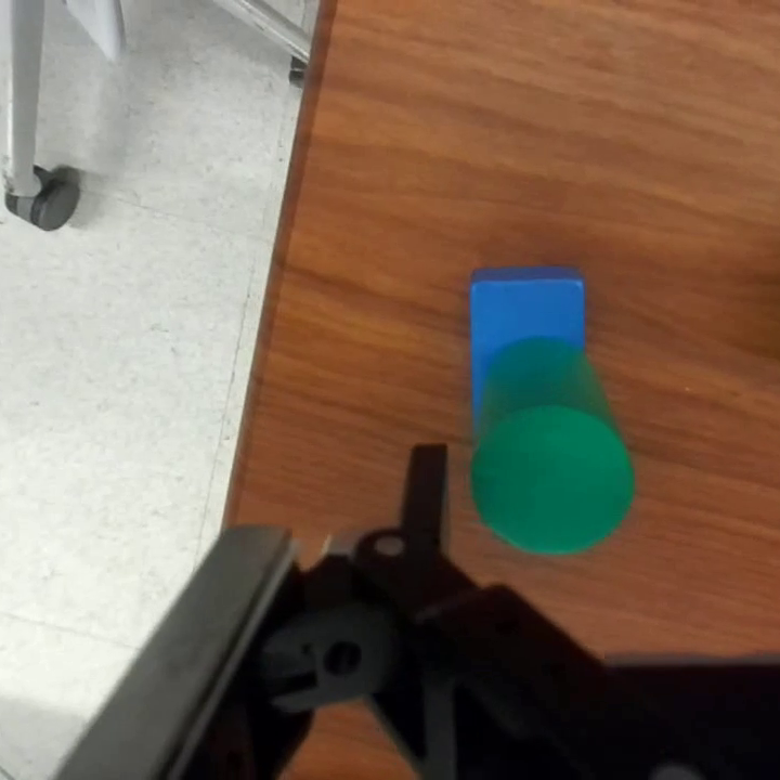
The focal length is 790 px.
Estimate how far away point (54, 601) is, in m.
1.093
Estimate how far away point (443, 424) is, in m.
0.235
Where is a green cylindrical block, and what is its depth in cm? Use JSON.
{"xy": [550, 462], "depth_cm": 13.7}
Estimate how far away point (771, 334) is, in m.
0.224
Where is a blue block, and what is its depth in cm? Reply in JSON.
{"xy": [527, 299], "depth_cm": 19.2}
